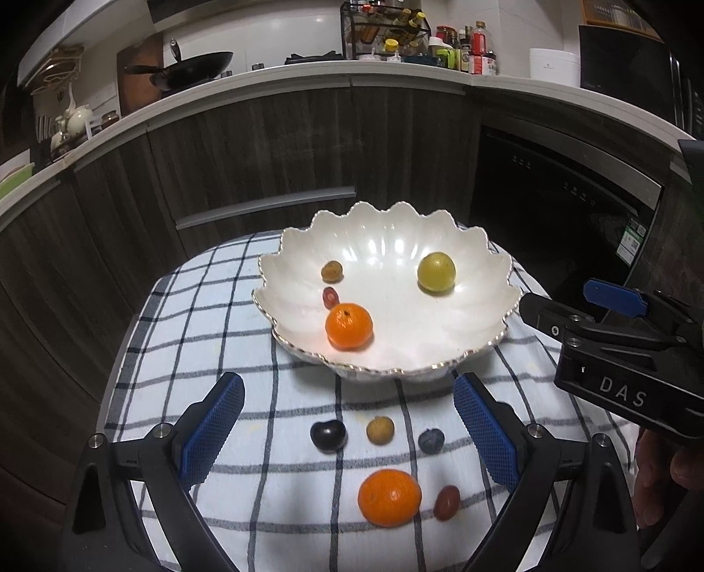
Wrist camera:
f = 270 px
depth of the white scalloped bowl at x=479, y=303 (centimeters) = 28
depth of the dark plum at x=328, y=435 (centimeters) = 19
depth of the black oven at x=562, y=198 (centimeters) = 43
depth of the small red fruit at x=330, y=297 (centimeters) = 31
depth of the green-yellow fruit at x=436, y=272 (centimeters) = 30
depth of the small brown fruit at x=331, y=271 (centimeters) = 34
